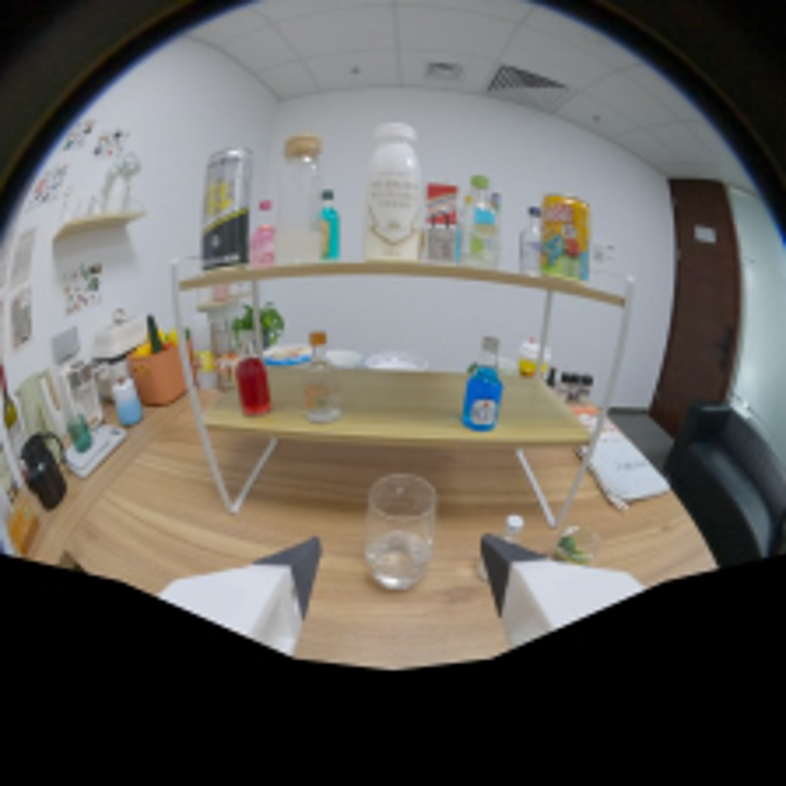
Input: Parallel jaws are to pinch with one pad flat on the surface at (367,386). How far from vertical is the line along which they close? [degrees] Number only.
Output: 1
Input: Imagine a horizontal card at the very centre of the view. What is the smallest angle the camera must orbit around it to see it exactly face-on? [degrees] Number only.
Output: 65
